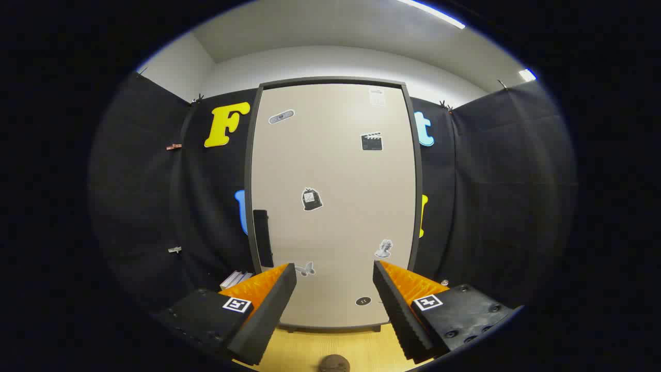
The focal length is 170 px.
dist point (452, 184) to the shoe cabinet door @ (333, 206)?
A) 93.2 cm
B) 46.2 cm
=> A)
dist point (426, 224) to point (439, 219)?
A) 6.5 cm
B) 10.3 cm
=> B)
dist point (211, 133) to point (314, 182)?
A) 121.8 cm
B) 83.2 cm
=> B)
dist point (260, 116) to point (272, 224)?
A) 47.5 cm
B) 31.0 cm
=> B)
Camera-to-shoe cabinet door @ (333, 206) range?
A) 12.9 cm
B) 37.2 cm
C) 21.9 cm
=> B)
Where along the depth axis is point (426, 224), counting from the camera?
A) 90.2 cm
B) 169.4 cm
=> A)
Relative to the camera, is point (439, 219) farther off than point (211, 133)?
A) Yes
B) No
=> A)
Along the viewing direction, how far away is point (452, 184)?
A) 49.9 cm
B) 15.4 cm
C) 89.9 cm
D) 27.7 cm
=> C)
